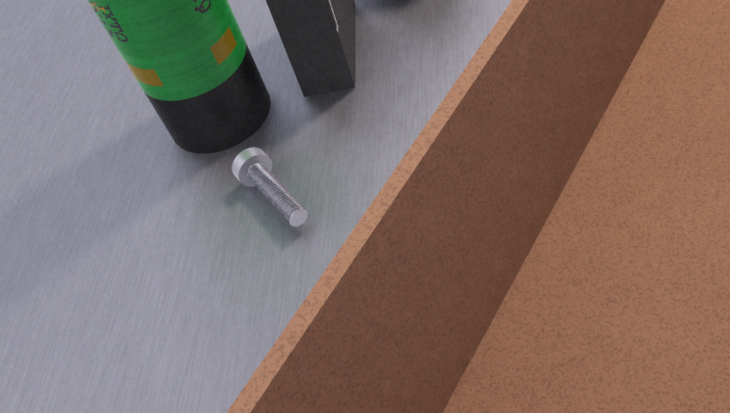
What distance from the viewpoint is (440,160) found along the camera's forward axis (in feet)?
0.694

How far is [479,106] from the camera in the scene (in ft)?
0.736

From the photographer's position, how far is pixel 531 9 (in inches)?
9.33

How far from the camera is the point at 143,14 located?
13.10 inches

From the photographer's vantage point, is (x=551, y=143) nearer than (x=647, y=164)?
Yes

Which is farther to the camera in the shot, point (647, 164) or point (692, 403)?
point (647, 164)

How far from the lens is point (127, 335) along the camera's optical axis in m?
0.338

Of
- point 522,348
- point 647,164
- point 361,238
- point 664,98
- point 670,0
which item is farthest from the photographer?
point 670,0

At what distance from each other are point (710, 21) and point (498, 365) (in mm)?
217

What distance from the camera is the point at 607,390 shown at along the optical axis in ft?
0.884

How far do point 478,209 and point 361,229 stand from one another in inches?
2.74

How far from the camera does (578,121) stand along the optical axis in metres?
0.319

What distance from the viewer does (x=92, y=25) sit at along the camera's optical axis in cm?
51.4

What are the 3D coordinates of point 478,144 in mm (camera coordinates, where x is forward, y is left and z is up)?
(232, -35, 19)

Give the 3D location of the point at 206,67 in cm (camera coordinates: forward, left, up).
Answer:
(36.3, 7.8, 6.8)

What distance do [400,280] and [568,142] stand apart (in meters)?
0.137

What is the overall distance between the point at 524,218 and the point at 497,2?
7.16 inches
